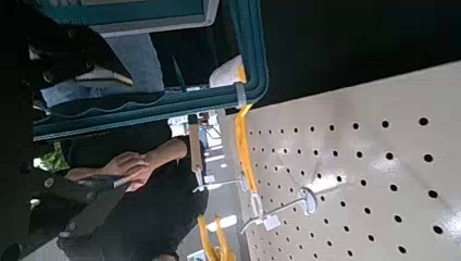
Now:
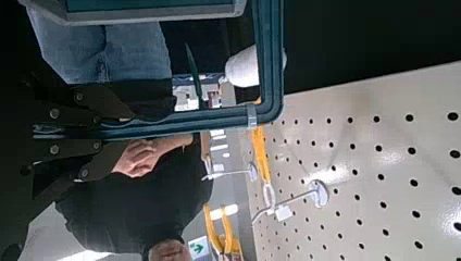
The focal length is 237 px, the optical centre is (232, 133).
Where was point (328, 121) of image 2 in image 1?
[312, 129]
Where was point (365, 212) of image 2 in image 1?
[351, 219]
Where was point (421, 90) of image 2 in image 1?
[393, 97]
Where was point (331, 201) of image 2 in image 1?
[318, 209]
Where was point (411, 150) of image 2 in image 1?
[389, 155]
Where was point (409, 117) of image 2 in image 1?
[385, 124]
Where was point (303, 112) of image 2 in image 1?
[288, 121]
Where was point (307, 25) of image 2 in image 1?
[287, 37]
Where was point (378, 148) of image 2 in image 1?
[359, 154]
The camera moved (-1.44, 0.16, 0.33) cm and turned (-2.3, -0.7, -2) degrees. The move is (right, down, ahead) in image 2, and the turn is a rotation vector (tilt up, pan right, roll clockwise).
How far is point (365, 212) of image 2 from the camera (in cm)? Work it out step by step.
Match in image 1: (351, 219)
Lens distortion: small
Corrected for the turn = (351, 219) rotated by (2.3, 0.7, 2) degrees = (350, 213)
Disparity in x = 350 − 365 = -15 px
Pixels from centre = 350 − 232 = 118 px
Depth = (focal length × move right − pixels from centre × move ahead) / disparity = (237 × (-1.44) − 118 × 0.33) / (-15) = (-341.28 − 38.94) / (-15) = -380.22 / (-15) = 25.3 cm
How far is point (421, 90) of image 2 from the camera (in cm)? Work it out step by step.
Match in image 1: (393, 97)
Lens distortion: small
Corrected for the turn = (393, 97) rotated by (2.3, 0.7, 2) degrees = (400, 93)
Disparity in x = 400 − 421 = -21 px
Pixels from centre = 400 − 232 = 168 px
Depth = (focal length × move right − pixels from centre × move ahead) / disparity = (237 × (-1.44) − 168 × 0.33) / (-21) = (-341.28 − 55.44) / (-21) = -396.72 / (-21) = 18.9 cm
